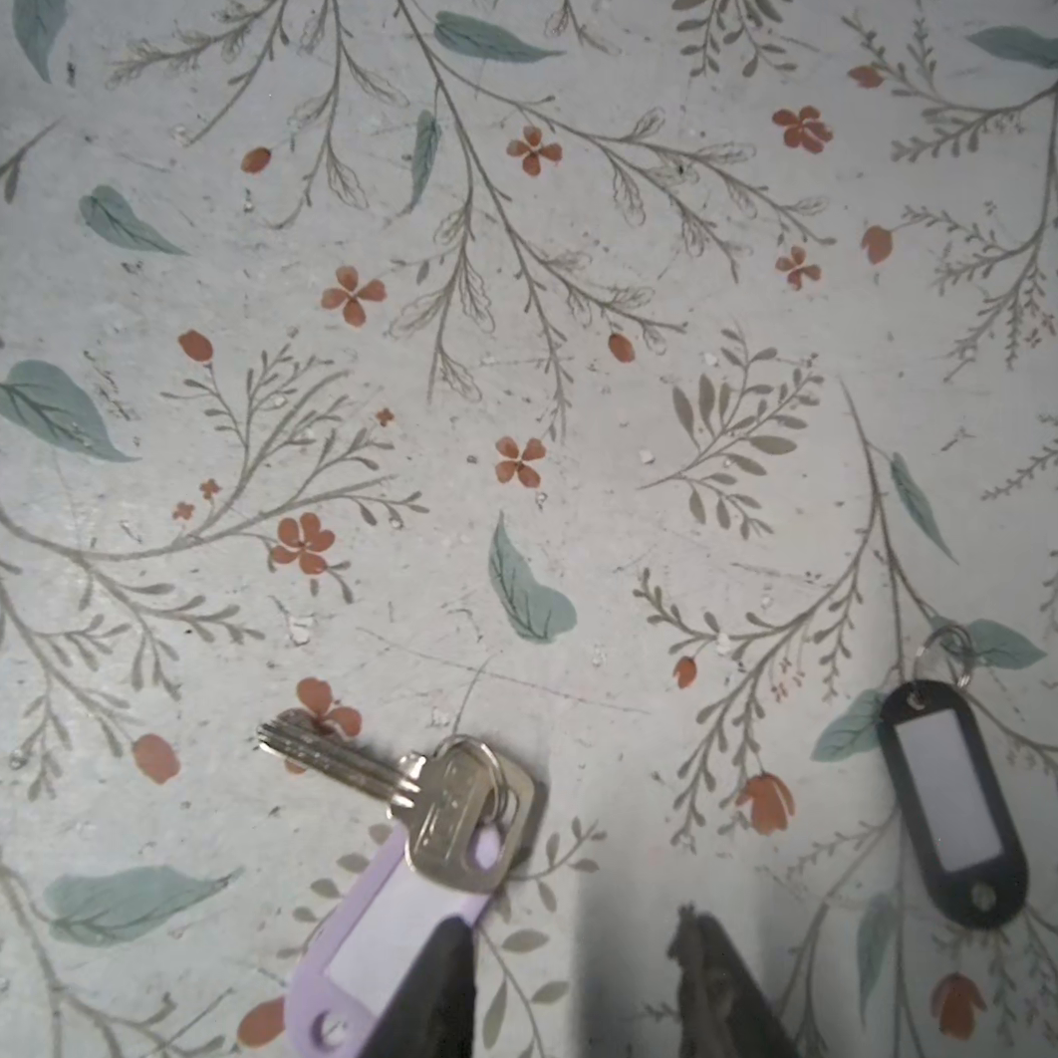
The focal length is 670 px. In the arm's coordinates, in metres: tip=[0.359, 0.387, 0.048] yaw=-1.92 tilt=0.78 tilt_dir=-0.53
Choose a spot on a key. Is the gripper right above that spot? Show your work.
Key: at (453, 792)
Spot straight below the gripper: (540, 908)
Offset right in the picture ≈ -0.018 m
Offset up in the picture ≈ 0.020 m
Picture right, in the arm's axes = (cos(yaw), sin(yaw)) = (cos(-1.92), sin(-1.92)) = (-0.342, -0.940)
Picture up, in the arm's axes = (-sin(yaw), cos(yaw)) = (0.940, -0.342)
Move = offset right × picture right + offset up × picture up = -0.018 × (-0.342, -0.940) + 0.020 × (0.940, -0.342) = (0.025, 0.010) m
Goal = tip + move = (0.359, 0.387) + (0.025, 0.010) = (0.384, 0.397) m
Length of the move = √(0.025² + 0.010²) = 0.027 m
Lined up (within 0.02 m)? 0.027 ≥ 0.02, so no
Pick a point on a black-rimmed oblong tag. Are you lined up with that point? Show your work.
Black-rimmed oblong tag: at (938, 763)
Spot straight below the gripper: (540, 908)
Offset right in the picture ≈ 0.086 m
Offset up in the picture ≈ 0.025 m
Picture right, in the arm's axes = (cos(yaw), sin(yaw)) = (cos(-1.92), sin(-1.92)) = (-0.342, -0.940)
Picture up, in the arm's axes = (-sin(yaw), cos(yaw)) = (0.940, -0.342)
Move = offset right × picture right + offset up × picture up = 0.086 × (-0.342, -0.940) + 0.025 × (0.940, -0.342) = (-0.006, -0.089) m
Goal = tip + move = (0.359, 0.387) + (-0.006, -0.089) = (0.353, 0.298) m
Length of the move = √((-0.006)² + (-0.089)²) = 0.089 m
Lined up (within 0.02 m)? 0.089 ≥ 0.02, so no
